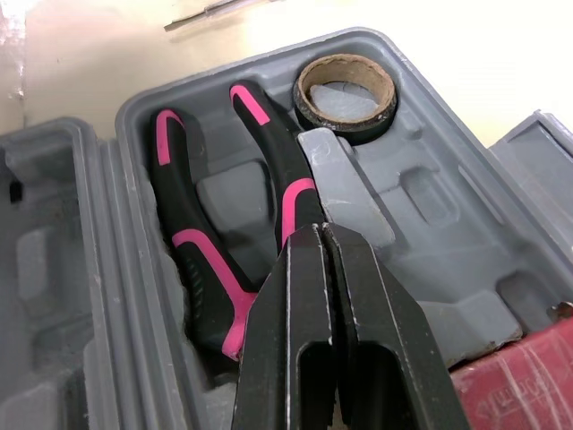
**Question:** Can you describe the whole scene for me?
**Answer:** A dark gripper reaches over an open grey plastic case resting on a pale surface. Inside the case are a pair of black handles with pink accents and a roll of dark tape with a brown core. Something red sits at the lower right, and a thin metallic object lies on the surface near the top.

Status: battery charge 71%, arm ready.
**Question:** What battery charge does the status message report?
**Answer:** The battery charge is 71%.

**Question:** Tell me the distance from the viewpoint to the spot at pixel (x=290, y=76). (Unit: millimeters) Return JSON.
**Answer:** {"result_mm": 149}

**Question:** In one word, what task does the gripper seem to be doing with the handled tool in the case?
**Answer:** Grasping

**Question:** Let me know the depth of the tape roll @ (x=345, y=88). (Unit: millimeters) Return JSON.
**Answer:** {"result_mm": 147}

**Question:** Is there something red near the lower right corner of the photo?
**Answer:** Yes, there is.

